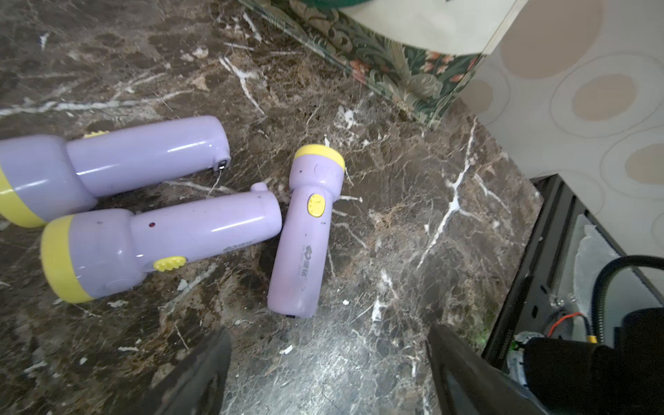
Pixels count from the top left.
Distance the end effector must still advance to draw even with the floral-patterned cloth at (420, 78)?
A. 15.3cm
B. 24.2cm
B.
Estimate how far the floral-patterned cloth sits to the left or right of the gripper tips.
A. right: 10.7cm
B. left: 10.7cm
A.
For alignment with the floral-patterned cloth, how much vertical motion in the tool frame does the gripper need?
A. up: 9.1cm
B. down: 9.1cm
A.
